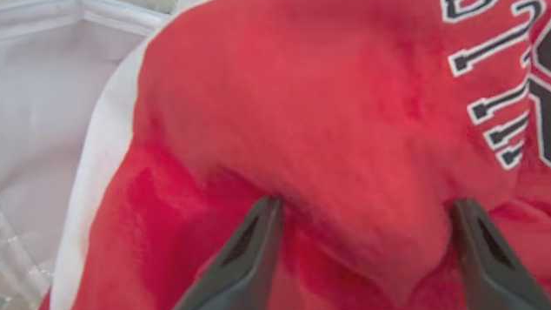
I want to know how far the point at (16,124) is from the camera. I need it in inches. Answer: 6 inches
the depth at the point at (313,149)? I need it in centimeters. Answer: 10 centimeters
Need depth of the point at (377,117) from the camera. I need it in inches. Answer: 4 inches
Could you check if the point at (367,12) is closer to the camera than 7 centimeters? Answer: no
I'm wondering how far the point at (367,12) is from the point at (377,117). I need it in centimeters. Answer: 3 centimeters
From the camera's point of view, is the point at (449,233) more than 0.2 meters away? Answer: no
